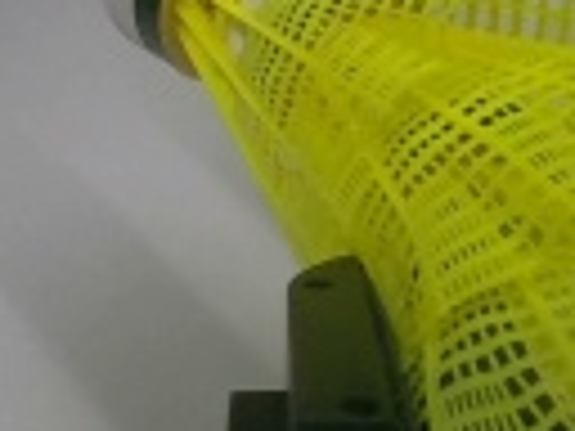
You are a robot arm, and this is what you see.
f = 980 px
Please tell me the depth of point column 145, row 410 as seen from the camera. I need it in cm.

The estimated depth of point column 145, row 410 from the camera is 16.9 cm.

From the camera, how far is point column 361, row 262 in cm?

By my estimate, point column 361, row 262 is 10.1 cm from the camera.

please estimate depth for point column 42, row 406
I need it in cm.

The photo places point column 42, row 406 at a depth of 17.0 cm.

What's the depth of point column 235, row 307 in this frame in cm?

From the viewpoint of this photo, point column 235, row 307 is 18.5 cm away.

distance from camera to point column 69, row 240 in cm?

Along the camera's viewing axis, point column 69, row 240 is 19.8 cm out.

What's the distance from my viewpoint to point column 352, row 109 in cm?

The distance between the lens and point column 352, row 109 is 11.0 cm.

